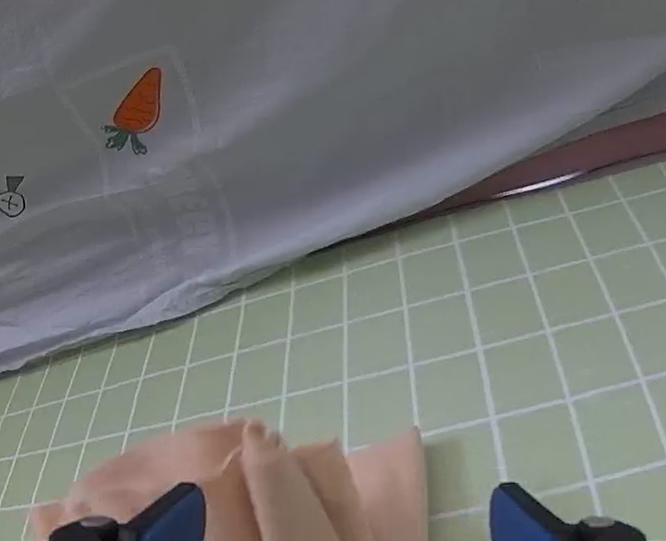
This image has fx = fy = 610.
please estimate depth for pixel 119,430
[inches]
About 14.9 in from the camera.
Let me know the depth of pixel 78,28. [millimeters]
It's about 312 mm away.
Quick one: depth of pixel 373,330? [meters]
I'd estimate 0.360 m.
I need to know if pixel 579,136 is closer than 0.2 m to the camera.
nope
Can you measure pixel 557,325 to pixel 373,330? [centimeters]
Best guess: 10.9 cm.
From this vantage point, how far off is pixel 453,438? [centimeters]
It's about 28.3 cm away.
